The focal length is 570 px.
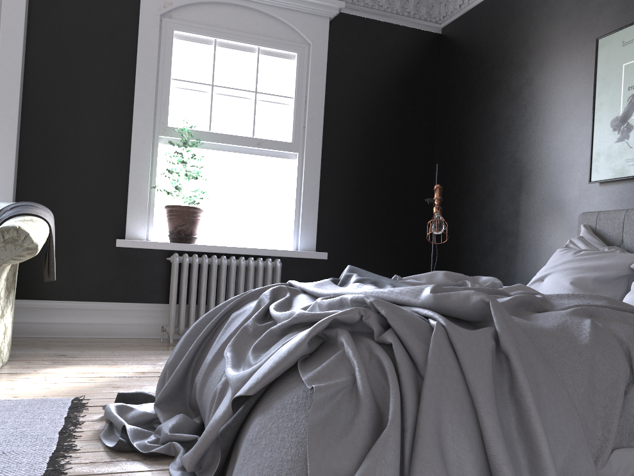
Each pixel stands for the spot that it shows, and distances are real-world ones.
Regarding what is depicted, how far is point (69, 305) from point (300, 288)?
317cm

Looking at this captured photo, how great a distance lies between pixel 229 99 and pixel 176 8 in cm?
96

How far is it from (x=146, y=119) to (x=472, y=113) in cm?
319

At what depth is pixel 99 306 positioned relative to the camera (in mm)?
5219

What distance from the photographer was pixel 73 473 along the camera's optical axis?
6.85ft

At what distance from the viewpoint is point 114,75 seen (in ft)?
17.4

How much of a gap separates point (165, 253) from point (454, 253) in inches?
115

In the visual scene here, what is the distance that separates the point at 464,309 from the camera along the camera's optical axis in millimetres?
1792

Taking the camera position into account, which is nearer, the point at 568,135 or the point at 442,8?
the point at 568,135

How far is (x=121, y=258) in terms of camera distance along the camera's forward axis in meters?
5.31

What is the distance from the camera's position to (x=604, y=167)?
160 inches

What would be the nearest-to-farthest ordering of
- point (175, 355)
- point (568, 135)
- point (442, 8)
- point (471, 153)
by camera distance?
point (175, 355) < point (568, 135) < point (471, 153) < point (442, 8)

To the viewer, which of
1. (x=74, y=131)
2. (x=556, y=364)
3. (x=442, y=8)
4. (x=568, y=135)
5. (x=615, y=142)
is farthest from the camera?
(x=442, y=8)

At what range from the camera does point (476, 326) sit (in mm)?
1834

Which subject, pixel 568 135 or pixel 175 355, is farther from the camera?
pixel 568 135

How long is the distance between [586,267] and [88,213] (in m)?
4.15

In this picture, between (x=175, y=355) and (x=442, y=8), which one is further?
(x=442, y=8)

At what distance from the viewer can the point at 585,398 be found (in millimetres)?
1766

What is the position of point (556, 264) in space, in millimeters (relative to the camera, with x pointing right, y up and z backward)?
(1494, -166, -3540)

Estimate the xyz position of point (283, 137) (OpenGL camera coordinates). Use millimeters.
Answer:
(-342, 1010, -5757)

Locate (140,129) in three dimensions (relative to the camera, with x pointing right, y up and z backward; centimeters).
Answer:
(-162, 99, -525)

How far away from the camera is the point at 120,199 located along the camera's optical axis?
17.4 ft

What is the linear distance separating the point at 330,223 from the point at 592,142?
2.67m
